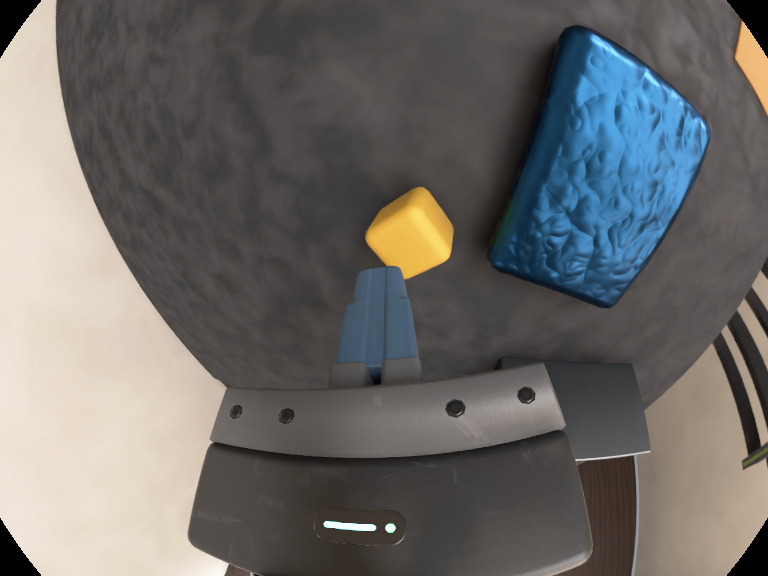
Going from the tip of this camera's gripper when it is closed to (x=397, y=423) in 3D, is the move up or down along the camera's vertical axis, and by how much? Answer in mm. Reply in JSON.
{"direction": "down", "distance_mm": 27}

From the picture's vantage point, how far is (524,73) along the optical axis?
10.9 centimetres

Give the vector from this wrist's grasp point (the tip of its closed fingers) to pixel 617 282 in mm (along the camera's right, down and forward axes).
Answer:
(172, -9, 16)

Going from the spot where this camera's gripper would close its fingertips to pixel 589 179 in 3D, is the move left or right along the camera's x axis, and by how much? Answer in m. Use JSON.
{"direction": "right", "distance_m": 0.117}

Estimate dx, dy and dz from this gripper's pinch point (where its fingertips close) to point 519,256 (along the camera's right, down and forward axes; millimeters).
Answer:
(88, -26, 31)

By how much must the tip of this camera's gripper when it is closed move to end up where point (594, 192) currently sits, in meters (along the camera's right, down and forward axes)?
(0.123, -0.061, -0.014)

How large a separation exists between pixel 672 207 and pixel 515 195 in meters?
0.118

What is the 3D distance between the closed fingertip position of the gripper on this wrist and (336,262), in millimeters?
131

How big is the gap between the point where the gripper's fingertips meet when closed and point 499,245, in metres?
0.090

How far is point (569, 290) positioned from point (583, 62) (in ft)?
0.501

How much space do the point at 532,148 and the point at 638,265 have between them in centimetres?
11.8

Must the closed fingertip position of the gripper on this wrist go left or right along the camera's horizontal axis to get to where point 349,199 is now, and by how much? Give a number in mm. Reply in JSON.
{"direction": "left", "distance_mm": 28}

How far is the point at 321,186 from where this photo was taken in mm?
200

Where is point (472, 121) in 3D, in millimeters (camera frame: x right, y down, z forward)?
(55, -104, 140)

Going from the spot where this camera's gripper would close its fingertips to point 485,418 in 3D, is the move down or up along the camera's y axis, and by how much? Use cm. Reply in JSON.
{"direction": "down", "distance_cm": 2.5}

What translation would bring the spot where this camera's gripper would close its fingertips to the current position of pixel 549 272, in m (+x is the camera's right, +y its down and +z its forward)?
(0.113, -0.016, 0.031)

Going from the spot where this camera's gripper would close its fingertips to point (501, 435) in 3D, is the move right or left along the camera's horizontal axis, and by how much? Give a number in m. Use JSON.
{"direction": "right", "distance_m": 0.025}

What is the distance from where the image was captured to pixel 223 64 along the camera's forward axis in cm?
13.7

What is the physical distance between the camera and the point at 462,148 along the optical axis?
0.154 meters

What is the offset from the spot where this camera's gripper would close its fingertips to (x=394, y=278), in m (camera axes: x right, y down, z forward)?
(0.003, -0.009, -0.021)
